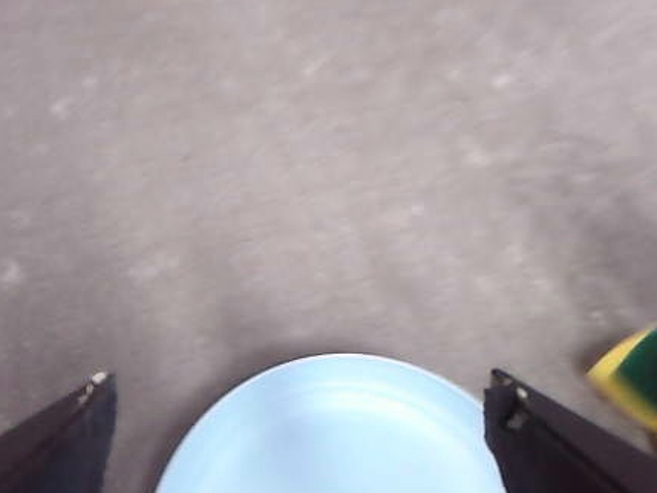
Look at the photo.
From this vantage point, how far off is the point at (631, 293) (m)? 0.472
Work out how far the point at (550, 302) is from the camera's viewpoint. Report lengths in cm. 45.3
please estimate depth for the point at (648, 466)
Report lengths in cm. 9.4
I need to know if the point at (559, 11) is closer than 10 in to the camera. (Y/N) N
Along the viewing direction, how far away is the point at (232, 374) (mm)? 375
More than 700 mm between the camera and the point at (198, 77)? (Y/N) N
